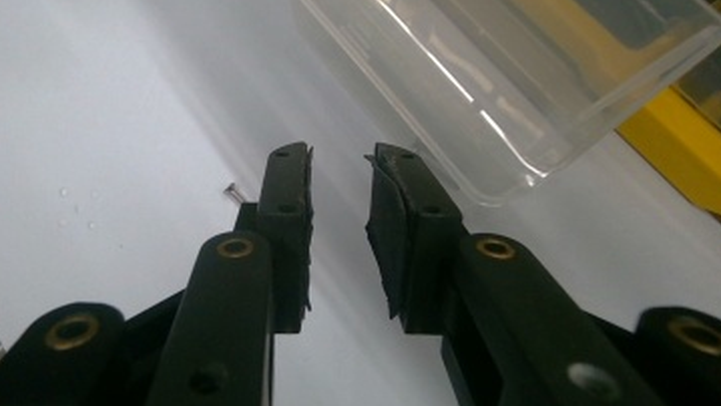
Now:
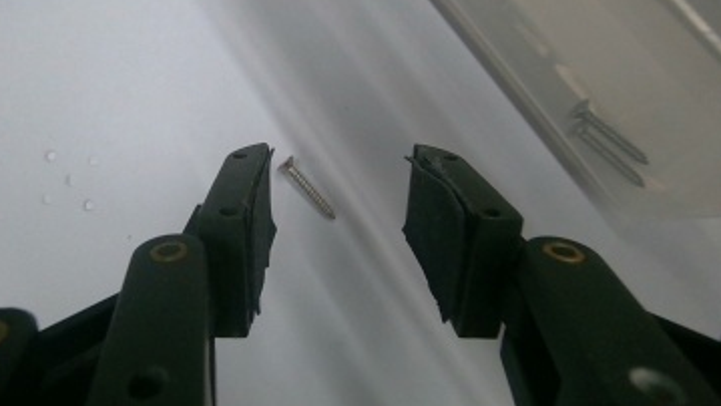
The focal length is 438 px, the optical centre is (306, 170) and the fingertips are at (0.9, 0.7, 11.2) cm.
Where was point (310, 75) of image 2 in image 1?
[246, 125]
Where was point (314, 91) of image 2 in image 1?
[249, 136]
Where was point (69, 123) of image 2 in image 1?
[76, 168]
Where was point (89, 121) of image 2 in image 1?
[90, 166]
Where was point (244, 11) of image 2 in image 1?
[199, 83]
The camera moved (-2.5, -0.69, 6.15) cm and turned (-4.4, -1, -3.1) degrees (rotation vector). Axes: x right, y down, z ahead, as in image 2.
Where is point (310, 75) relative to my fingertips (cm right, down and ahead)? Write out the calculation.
Match in image 1: (246, 125)
Lens distortion: small
With the camera's turn undone = (246, 125) rotated by (4.4, 1, 3.1) degrees = (257, 88)
Shift in x = 257 - 310 = -53 px
Pixels from centre = 257 - 306 = -49 px
Depth = (focal length * move right - pixels from centre * move ahead) / shift = (438 * (-2.5) - (-49) * 6.15) / (-53) = (-1095 - (-301.35)) / (-53) = -793.65 / (-53) = 15.0 cm
Right of the camera = (x - centre x) * depth / focal length = (310 - 306) * 15.0 / 438 = 0.1 cm
Down from the camera = (y - centre y) * depth / focal length = (75 - 170) * 15.0 / 438 = -3.3 cm
Offset = (right, down, depth) - fingertips = (0.1, -3.3, 15.0) - (0.9, 0.7, 11.2) = (-0.8, -4.0, 3.8) cm
Would the fingertips close on that exact spot? no
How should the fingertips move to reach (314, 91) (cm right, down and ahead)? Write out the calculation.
Match in image 1: (249, 136)
Lens distortion: small
With the camera's turn undone = (249, 136) rotated by (4.4, 1, 3.1) degrees = (259, 99)
Shift in x = 259 - 314 = -55 px
Pixels from centre = 259 - 306 = -47 px
Depth = (focal length * move right - pixels from centre * move ahead) / shift = (438 * (-2.5) - (-47) * 6.15) / (-55) = (-1095 - (-289.05)) / (-55) = -805.95 / (-55) = 14.7 cm
Right of the camera = (x - centre x) * depth / focal length = (314 - 306) * 14.7 / 438 = 0.3 cm
Down from the camera = (y - centre y) * depth / focal length = (91 - 170) * 14.7 / 438 = -2.7 cm
Offset = (right, down, depth) - fingertips = (0.3, -2.7, 14.7) - (0.9, 0.7, 11.2) = (-0.6, -3.4, 3.5) cm
Would the fingertips close on that exact spot? no
